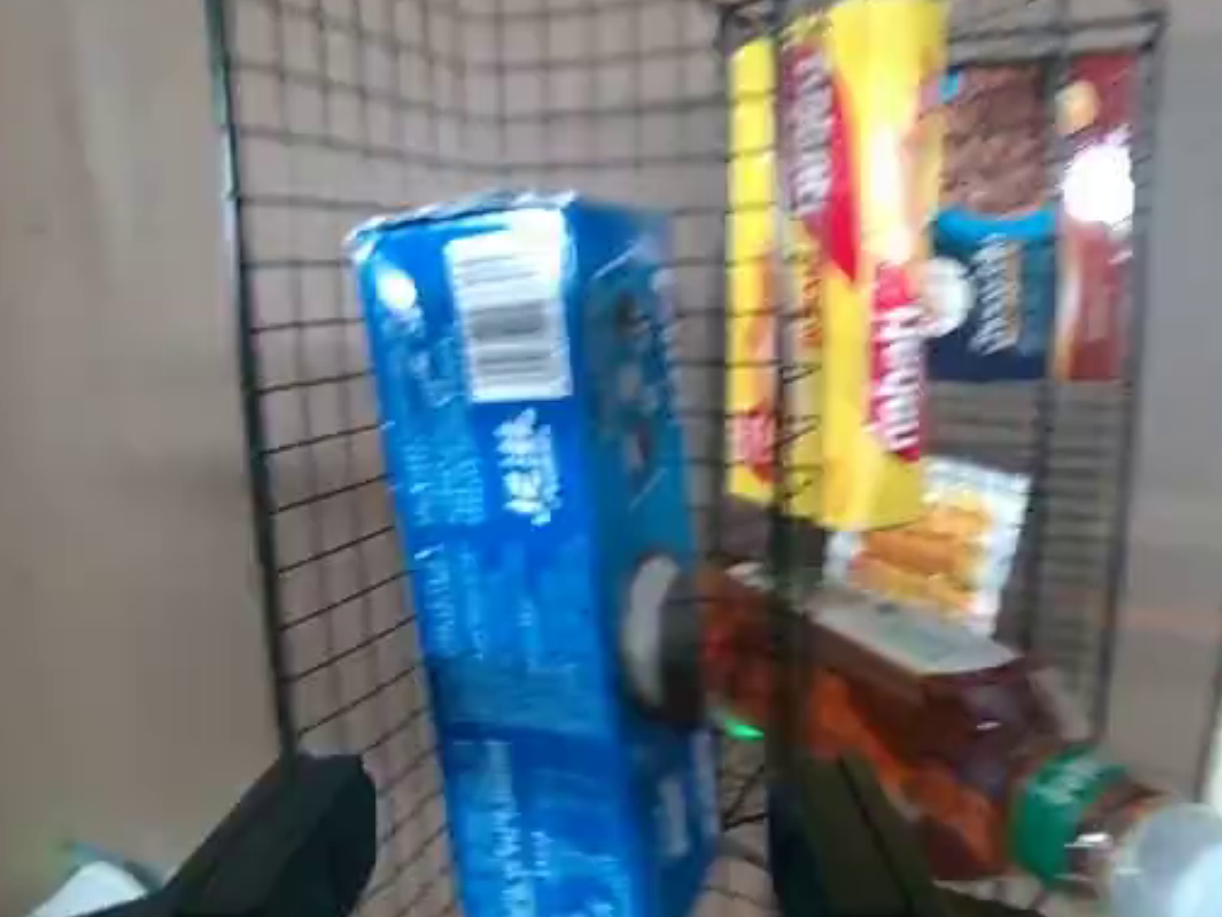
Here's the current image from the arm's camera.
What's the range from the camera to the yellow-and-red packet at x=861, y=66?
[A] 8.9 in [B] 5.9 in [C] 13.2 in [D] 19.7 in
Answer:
C
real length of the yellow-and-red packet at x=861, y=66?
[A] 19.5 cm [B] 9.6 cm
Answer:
A
